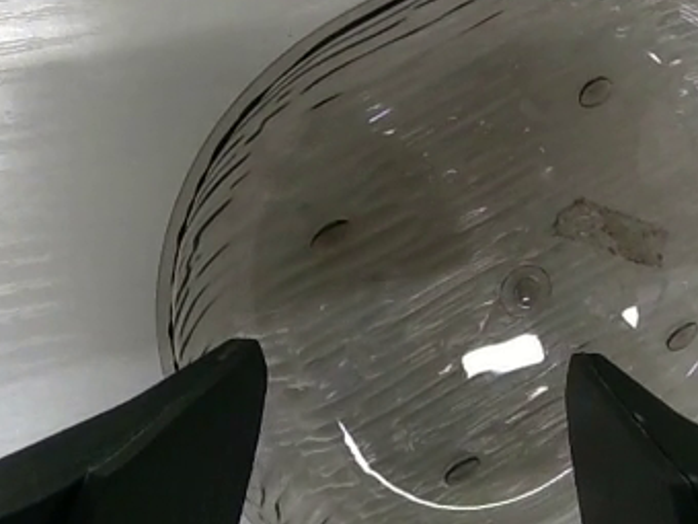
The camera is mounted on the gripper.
1. Give me the range from the camera to the spot at pixel (272,360).
Options: 8.2 cm | 16.8 cm
16.8 cm
2. distance camera the beige plate @ (506,245)
Options: 28.2 cm | 17.1 cm
17.1 cm
3. What is the depth value of the spot at pixel (448,204)?
Options: 35.2 cm | 16.5 cm | 7.7 cm | 75.2 cm
16.5 cm
4. I need to know which is nearer the camera, the spot at pixel (672,251) or the spot at pixel (48,264).
Options: the spot at pixel (48,264) | the spot at pixel (672,251)
the spot at pixel (48,264)
5. How far is the spot at pixel (444,448) from me, looking through this camera?
Options: 18.3 cm | 36.0 cm | 50.4 cm | 25.7 cm
18.3 cm
6. Measure how far the beige plate @ (506,245) and the spot at pixel (444,448) are from each other.
Options: 20.8 cm | 10.1 cm | 4.9 cm
4.9 cm
